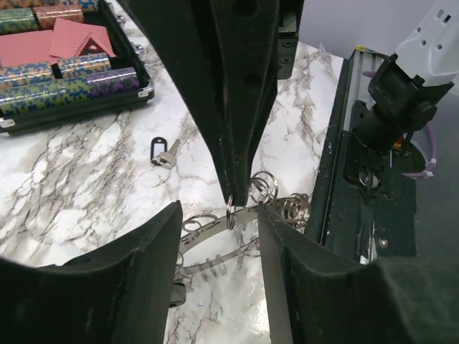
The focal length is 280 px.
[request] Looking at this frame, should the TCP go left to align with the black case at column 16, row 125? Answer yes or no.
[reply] Yes.
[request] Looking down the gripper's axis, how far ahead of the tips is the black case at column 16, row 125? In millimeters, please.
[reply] 186 mm.
